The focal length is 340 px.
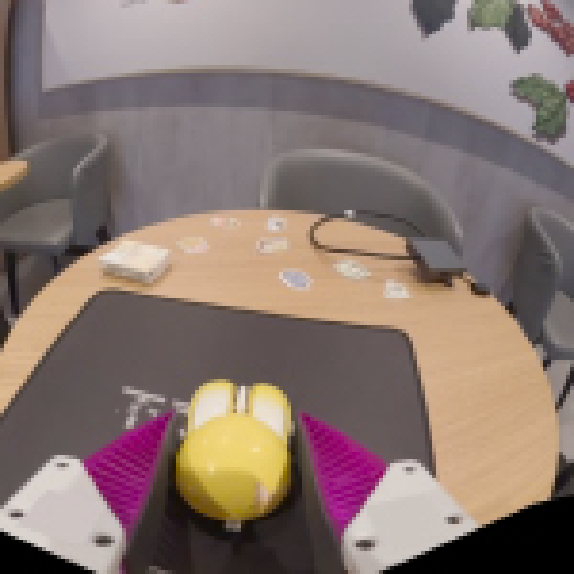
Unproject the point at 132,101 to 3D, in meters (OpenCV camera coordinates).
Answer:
(-0.658, -0.846, 1.214)

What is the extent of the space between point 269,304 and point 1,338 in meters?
1.261

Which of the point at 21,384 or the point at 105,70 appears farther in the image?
the point at 105,70

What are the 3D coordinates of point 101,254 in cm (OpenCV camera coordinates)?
(-21.8, -4.1, 35.4)

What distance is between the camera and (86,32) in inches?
38.25

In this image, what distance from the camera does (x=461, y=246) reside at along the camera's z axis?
33.88 inches

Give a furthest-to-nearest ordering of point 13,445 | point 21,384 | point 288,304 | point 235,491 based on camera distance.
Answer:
point 288,304, point 21,384, point 13,445, point 235,491

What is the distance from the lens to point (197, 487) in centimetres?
11.6

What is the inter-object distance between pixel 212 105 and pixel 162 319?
1237mm

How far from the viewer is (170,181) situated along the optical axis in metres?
1.437

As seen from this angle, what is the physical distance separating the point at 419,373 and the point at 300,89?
3.997ft

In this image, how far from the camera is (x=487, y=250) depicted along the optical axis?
1407 mm

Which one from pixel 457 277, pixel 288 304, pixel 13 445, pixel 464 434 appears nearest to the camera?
pixel 13 445

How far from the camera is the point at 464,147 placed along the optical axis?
116.5 centimetres

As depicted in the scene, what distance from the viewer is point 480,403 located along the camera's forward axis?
242 millimetres

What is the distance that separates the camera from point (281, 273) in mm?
364

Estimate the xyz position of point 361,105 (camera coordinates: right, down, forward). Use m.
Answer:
(0.314, -0.704, 1.149)

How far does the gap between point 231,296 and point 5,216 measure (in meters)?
1.652

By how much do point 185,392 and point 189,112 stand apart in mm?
1350

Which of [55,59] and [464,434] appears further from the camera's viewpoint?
[55,59]

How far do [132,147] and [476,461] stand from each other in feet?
5.363

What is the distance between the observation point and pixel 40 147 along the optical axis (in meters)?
1.234

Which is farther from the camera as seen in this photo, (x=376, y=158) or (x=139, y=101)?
(x=139, y=101)
